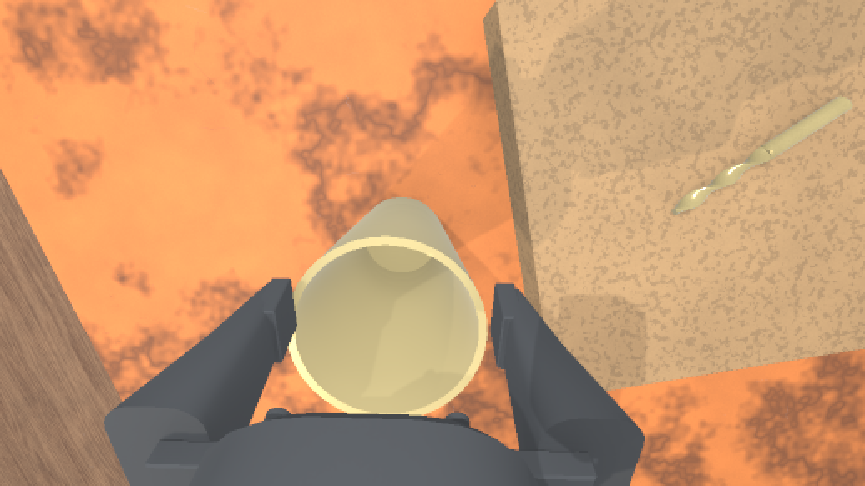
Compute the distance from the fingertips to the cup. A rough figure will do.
0.08m
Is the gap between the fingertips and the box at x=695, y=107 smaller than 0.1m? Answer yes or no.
no
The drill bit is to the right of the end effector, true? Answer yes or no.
yes
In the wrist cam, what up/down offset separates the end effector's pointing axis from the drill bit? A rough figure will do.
0.03m up
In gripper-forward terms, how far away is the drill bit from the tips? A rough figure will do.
0.08m
